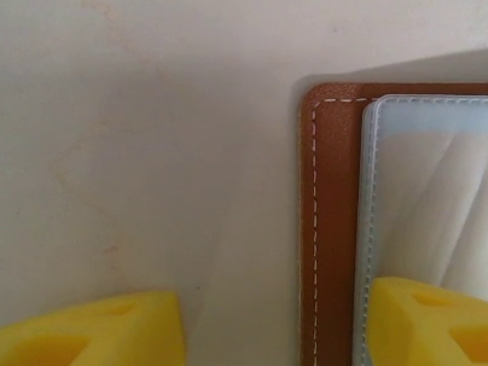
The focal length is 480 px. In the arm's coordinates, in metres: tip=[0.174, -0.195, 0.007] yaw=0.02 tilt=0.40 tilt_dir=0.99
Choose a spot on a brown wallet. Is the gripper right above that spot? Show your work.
Brown wallet: pixel (332, 220)
Where the gripper would land: (270, 299)
Error right in the image ≈ 0.011 m
Error up in the image ≈ 0.018 m
Image right, in the arm's axes = (cos(yaw), sin(yaw)) = (cos(0.02), sin(0.02)) = (1.000, 0.020)
Image up, in the arm's axes = (-sin(yaw), cos(yaw)) = (-0.020, 1.000)
Move = error right × image right + error up × image up = 0.011 × (1.000, 0.020) + 0.018 × (-0.020, 1.000) = (0.011, 0.018) m
Goal = tip + move = (0.174, -0.195) + (0.011, 0.018) = (0.185, -0.177) m
Length of the move = √(0.011² + 0.018²) = 0.021 m
Lined up (within 0.02 m)? 0.021 ≥ 0.02, so no
